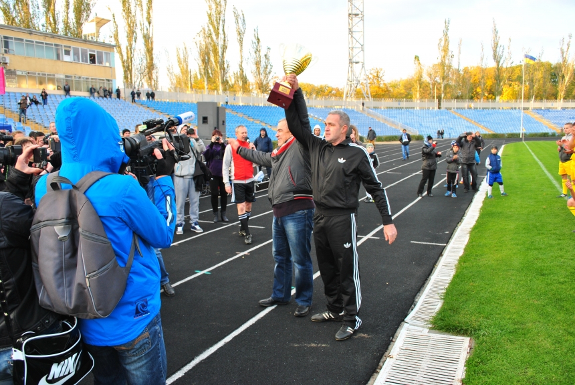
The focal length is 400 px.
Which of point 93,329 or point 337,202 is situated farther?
point 337,202

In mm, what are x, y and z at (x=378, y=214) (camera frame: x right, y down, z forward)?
(2323, 566, 10352)

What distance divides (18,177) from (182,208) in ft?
19.1

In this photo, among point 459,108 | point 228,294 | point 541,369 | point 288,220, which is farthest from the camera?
point 459,108

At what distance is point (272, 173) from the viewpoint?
15.7ft

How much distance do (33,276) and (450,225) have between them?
871 cm

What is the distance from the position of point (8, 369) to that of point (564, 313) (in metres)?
4.84

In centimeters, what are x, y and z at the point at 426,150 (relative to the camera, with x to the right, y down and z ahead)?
(450, -137, 1309)

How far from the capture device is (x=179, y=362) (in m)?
3.74

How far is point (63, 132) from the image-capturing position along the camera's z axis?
1942mm

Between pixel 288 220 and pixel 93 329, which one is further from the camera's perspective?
pixel 288 220

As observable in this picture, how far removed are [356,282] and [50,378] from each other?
2.91 metres

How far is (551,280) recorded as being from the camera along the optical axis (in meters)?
5.10

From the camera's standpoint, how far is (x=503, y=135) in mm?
53438

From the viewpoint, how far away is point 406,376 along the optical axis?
3.42 metres

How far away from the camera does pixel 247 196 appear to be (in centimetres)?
829

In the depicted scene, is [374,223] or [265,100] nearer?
[374,223]

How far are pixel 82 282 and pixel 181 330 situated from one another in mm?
2840

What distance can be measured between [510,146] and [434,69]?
43783 mm

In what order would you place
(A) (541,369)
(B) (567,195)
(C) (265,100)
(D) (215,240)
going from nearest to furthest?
(A) (541,369), (D) (215,240), (B) (567,195), (C) (265,100)

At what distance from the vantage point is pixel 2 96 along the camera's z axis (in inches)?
1009

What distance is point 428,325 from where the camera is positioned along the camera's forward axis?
14.1ft

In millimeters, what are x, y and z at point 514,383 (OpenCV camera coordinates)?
(1785, 1503, 3174)
